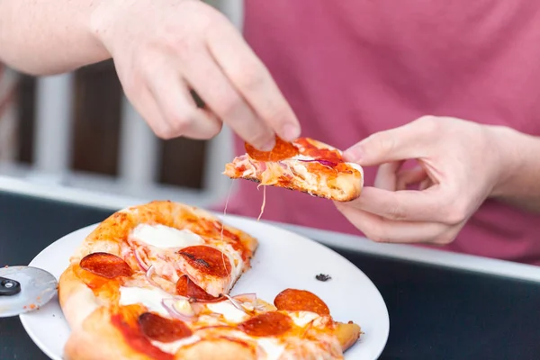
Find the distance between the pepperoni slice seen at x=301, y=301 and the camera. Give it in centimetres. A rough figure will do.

87 cm

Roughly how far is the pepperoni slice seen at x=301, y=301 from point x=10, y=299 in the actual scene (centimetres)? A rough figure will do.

23 cm

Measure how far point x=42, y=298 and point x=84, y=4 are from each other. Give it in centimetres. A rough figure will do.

26 cm

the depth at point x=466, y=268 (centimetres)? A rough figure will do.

99 cm

